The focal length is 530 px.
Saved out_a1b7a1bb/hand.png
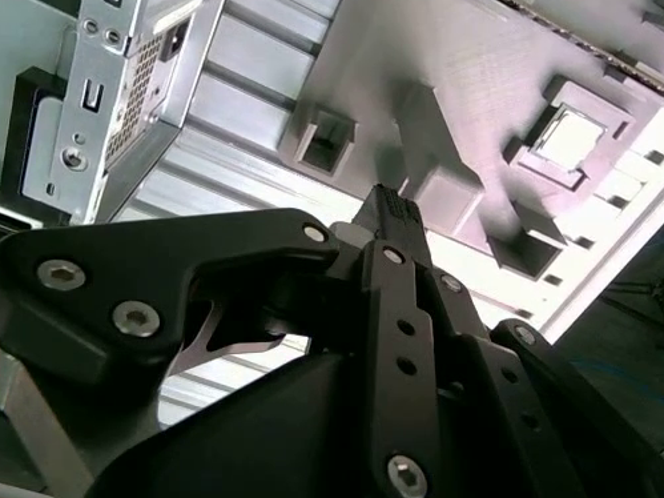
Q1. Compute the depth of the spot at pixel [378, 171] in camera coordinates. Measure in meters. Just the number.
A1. 0.373

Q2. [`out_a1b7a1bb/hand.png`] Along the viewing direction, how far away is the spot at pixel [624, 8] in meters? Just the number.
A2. 0.308

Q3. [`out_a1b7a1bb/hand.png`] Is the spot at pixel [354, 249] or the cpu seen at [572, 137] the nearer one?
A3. spot at pixel [354, 249]

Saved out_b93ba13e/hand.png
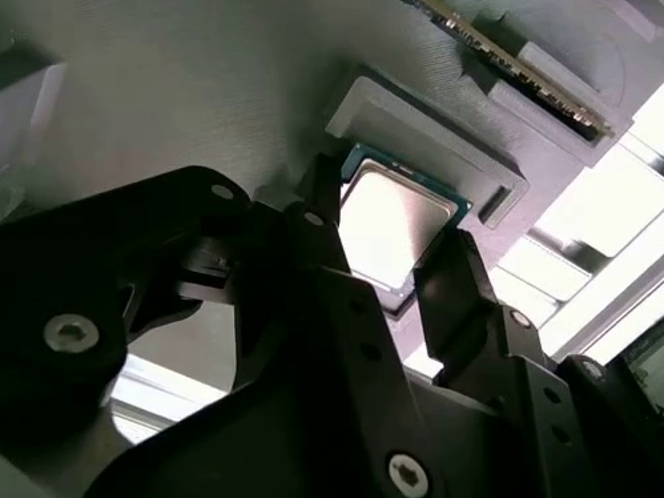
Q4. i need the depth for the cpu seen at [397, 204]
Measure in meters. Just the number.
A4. 0.143

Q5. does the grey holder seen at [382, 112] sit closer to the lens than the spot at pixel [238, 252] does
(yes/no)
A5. No

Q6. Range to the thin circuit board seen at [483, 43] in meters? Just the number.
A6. 0.112

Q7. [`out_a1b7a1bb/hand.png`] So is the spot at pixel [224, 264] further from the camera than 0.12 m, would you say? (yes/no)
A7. No

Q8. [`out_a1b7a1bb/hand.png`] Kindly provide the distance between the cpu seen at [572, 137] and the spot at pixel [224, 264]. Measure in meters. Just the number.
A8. 0.312

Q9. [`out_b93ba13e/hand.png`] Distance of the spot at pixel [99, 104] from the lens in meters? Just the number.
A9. 0.148

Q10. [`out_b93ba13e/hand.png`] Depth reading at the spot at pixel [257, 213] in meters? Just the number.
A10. 0.117

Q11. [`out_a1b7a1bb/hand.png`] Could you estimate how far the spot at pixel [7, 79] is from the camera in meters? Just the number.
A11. 0.193

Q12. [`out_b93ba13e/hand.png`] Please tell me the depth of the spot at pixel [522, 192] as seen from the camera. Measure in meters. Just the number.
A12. 0.147

